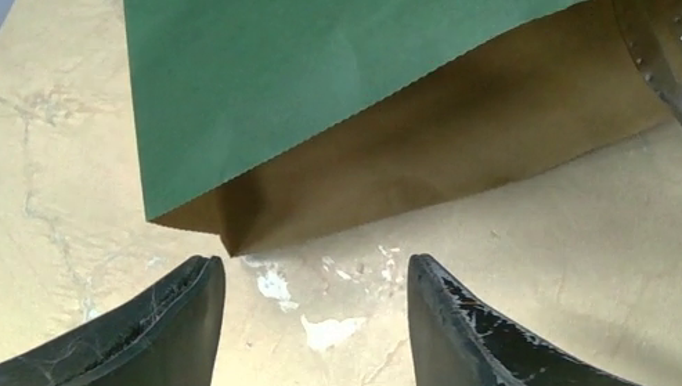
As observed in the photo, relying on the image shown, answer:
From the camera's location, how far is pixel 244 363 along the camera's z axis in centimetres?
29.1

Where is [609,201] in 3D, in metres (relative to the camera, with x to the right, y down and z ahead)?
(0.111, 0.003, 0.245)

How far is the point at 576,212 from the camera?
24.9 centimetres

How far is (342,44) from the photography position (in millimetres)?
186

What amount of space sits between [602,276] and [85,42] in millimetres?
336

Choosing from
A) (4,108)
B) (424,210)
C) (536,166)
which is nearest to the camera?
(536,166)

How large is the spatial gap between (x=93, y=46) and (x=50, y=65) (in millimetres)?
37

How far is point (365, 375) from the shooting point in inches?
10.52

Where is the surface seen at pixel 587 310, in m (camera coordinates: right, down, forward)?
(0.098, 0.047, 0.239)

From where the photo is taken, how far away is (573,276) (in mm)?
244

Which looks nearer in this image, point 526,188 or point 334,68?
point 334,68

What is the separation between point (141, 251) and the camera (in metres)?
0.33

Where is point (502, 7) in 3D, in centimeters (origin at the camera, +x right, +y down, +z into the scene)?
(4.2, -4.9, 15.4)

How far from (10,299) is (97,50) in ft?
0.53

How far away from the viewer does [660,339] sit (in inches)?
8.94

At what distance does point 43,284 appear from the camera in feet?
1.15

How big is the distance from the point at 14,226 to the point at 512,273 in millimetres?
301

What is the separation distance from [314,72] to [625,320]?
0.508ft

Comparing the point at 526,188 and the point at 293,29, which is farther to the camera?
the point at 526,188

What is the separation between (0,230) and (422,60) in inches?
12.71

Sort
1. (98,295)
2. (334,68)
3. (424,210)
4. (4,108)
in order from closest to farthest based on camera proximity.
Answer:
(334,68), (424,210), (98,295), (4,108)

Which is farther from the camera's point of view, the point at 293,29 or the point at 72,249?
the point at 72,249

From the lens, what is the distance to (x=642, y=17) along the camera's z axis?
0.523ft
